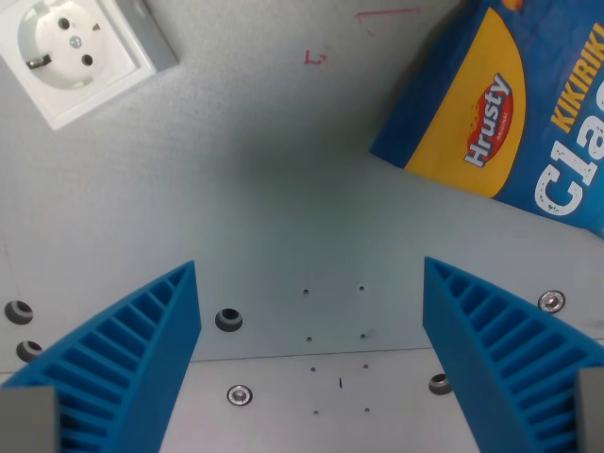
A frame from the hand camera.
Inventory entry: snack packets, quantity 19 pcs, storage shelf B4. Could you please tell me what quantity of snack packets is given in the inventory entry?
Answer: The entry gives a quantity of 19 pcs.
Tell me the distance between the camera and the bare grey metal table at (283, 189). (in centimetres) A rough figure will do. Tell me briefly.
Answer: I'd estimate 34 cm.
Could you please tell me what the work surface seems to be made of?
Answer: Grey metal.
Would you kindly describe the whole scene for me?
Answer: The camera looks down at a grey metal surface with several holes and screws near the bottom, and blue ribbed gripper fingers reach in from both sides. A white power socket sits in the upper left corner, and a blue and yellow snack packet lies in the upper right. There are also a few red marks on the surface near the top.
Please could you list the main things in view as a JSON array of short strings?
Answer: ["white power socket", "blue and yellow snack packet", "blue ribbed gripper fingers", "grey metal surface", "holes and screws", "red marks"]
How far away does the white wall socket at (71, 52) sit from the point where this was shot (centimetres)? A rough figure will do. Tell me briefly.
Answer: About 28 cm from the camera.
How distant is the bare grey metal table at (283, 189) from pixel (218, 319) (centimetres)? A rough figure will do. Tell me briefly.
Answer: 10 cm
